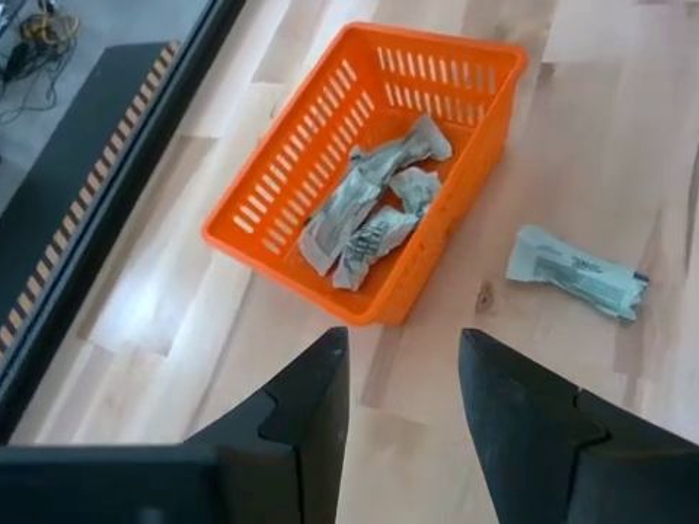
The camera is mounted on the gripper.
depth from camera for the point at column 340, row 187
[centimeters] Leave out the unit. 26.4
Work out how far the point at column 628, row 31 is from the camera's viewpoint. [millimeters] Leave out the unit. 266
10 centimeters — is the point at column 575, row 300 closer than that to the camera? No
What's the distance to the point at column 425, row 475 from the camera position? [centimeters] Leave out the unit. 21.0
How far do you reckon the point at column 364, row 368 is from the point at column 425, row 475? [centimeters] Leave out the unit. 5.8
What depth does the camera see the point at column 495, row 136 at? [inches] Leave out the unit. 9.2
